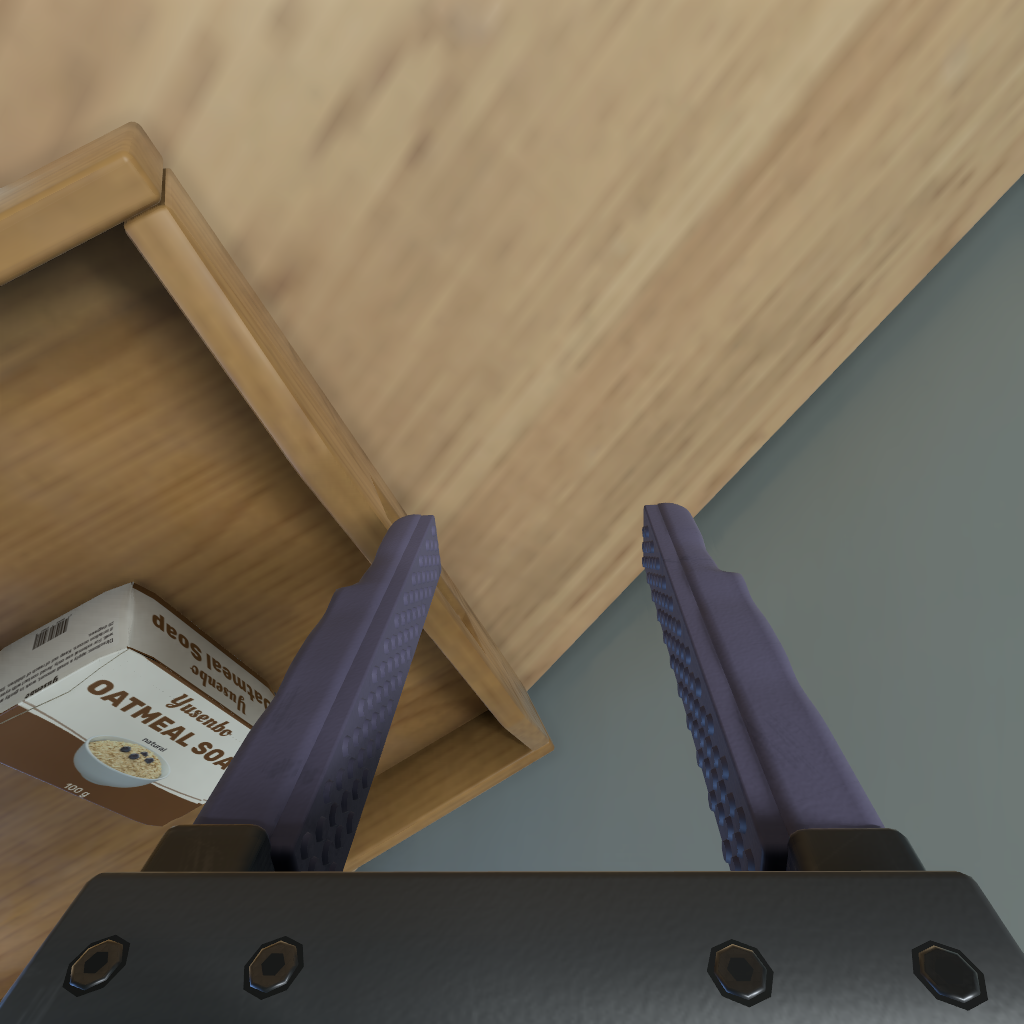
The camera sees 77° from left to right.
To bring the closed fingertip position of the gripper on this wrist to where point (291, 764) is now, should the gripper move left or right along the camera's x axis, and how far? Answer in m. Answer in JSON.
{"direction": "left", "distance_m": 0.037}

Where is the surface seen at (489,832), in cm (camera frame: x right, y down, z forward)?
(-1.4, 19.4, 39.0)

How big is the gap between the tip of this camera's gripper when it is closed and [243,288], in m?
0.106

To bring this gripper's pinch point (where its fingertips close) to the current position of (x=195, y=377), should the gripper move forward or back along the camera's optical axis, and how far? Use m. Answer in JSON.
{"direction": "forward", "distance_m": 0.027}

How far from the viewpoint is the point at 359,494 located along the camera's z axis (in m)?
0.179

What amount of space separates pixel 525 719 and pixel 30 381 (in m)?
0.216

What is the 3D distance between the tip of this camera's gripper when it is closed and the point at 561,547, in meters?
0.151

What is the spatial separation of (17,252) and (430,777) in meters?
0.295

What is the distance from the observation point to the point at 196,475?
213mm

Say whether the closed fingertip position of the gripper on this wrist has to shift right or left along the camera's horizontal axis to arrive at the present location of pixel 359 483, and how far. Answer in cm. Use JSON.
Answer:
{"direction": "left", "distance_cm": 5.1}

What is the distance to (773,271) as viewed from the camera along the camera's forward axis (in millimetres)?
267

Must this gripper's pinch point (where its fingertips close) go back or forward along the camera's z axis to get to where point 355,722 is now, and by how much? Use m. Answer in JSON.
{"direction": "back", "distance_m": 0.069}

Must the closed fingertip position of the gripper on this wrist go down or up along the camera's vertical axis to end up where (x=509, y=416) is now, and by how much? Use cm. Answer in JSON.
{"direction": "up", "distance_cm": 4.5}

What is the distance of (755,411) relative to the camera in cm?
31.4

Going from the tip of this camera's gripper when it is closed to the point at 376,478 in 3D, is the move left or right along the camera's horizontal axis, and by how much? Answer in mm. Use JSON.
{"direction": "left", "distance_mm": 56}

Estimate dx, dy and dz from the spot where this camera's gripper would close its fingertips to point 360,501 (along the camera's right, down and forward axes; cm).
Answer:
(-5.0, -1.0, 1.2)

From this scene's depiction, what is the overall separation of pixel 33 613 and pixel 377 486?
125 mm

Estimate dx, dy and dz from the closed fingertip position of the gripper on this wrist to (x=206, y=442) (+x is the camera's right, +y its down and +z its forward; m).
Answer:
(-0.106, -0.029, 0.040)

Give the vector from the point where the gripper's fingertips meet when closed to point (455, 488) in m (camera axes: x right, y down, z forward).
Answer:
(-0.031, -0.017, 0.102)

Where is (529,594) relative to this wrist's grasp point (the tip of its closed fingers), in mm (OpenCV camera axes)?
(2, 35, 161)
